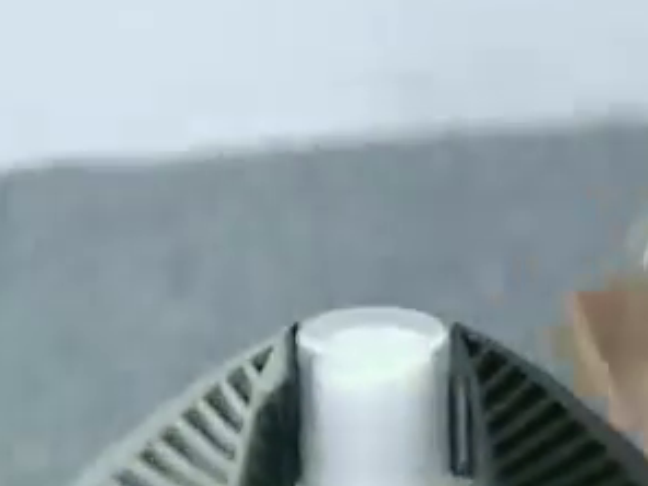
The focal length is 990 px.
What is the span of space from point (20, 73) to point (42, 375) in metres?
0.16

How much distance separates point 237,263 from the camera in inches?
18.73

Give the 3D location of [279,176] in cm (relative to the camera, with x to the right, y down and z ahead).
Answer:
(-2.3, -3.5, 52.3)

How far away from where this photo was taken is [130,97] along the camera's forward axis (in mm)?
513

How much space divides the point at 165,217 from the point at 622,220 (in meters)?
0.23

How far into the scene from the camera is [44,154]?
52.9cm

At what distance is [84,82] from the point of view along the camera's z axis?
19.90 inches

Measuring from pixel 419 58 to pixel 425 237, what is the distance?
0.326 feet

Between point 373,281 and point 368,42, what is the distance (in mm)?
128

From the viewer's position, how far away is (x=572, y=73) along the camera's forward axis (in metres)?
0.53

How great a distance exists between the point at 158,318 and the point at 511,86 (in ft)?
0.74

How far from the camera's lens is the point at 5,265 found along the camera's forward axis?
480 millimetres

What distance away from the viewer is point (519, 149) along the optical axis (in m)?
0.53

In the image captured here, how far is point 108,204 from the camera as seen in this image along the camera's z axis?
50.9cm

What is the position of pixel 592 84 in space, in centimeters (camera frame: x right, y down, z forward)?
(14.9, -8.8, 53.4)

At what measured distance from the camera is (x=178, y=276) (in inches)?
18.50

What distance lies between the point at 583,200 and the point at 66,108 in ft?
0.88

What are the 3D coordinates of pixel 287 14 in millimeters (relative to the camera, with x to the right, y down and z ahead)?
(-18, -114, 491)
